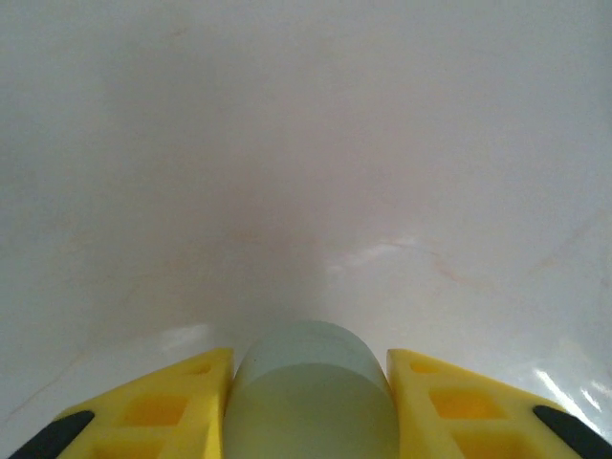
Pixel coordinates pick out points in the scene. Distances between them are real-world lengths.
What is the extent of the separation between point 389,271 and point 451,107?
0.169 feet

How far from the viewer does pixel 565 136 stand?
122mm

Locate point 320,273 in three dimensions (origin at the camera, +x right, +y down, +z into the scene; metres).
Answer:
(0.004, 0.013, 0.111)

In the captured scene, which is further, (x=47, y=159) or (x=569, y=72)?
(x=569, y=72)

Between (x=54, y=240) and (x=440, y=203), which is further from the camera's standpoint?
(x=440, y=203)

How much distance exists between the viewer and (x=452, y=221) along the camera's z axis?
12.0 centimetres

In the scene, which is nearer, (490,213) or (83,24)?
(83,24)

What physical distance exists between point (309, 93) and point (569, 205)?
10.5cm

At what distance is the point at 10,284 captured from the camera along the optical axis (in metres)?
0.087

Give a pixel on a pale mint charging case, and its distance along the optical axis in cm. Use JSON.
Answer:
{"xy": [311, 396], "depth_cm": 7.7}

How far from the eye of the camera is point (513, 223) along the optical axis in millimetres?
128

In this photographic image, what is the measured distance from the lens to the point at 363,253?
114 mm

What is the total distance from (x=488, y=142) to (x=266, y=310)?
84mm

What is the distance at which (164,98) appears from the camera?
84mm

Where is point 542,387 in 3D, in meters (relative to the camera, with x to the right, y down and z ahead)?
(0.106, 0.071, 0.167)

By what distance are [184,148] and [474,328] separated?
11.9 centimetres

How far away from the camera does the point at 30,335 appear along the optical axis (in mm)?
92

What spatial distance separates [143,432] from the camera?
0.059m
